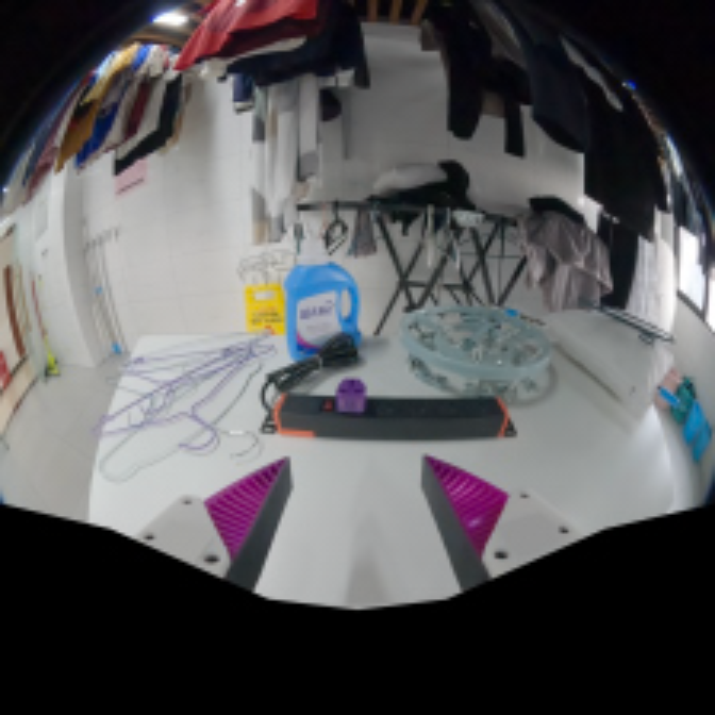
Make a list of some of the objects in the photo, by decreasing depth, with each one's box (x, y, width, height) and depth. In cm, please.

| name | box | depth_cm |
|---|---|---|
| black folding rack | [297, 201, 230, 134] | 159.7 |
| yellow bag | [246, 284, 38, 51] | 143.7 |
| gray garment | [348, 207, 29, 52] | 123.4 |
| black garment | [367, 160, 109, 76] | 108.8 |
| black garment | [530, 198, 54, 29] | 106.4 |
| gray garment | [517, 211, 96, 102] | 87.8 |
| blue detergent bottle | [284, 239, 77, 122] | 48.3 |
| black power strip | [275, 393, 242, 47] | 35.7 |

